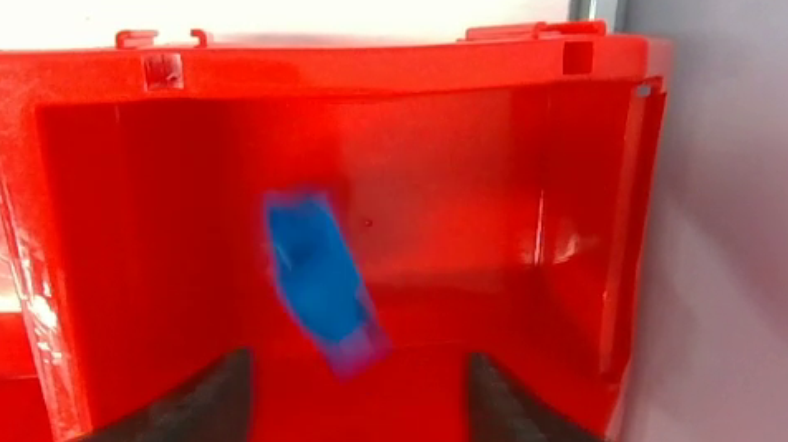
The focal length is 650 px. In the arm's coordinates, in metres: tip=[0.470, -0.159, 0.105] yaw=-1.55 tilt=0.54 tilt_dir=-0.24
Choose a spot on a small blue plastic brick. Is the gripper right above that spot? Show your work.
Small blue plastic brick: pixel (320, 285)
Going straight down, the gripper lands at: (338, 291)
Offset right in the image ≈ -0.005 m
Offset up in the image ≈ 0.001 m
Image right, in the arm's axes = (cos(yaw), sin(yaw)) = (cos(-1.55), sin(-1.55)) = (0.021, -1.000)
Image up, in the arm's axes = (-sin(yaw), cos(yaw)) = (1.000, 0.021)
Move = offset right × image right + offset up × image up = -0.005 × (0.021, -1.000) + 0.001 × (1.000, 0.021) = (0.001, 0.005) m
Goal = tip + move = (0.470, -0.159) + (0.001, 0.005) = (0.471, -0.154) m
Distance to move = √(0.001² + 0.005²) = 0.005 m
Lined up (within 0.02 m)? 0.005 < 0.02, so yes
